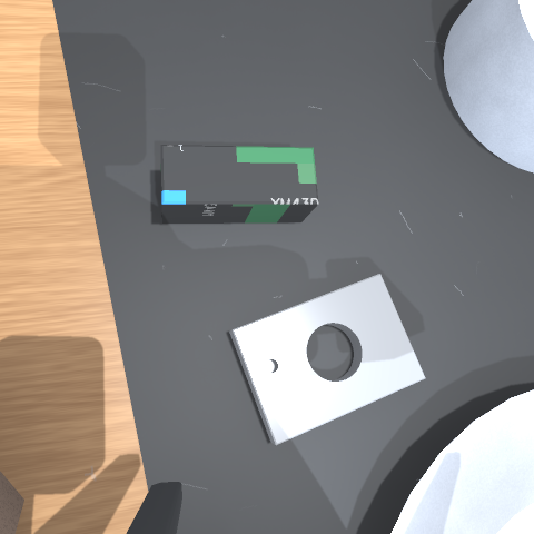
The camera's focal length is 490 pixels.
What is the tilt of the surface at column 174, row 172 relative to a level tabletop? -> 0 degrees
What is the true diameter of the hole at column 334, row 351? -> 2.1cm
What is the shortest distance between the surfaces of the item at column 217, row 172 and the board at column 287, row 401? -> 3.1cm
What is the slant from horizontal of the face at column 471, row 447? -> 20 degrees
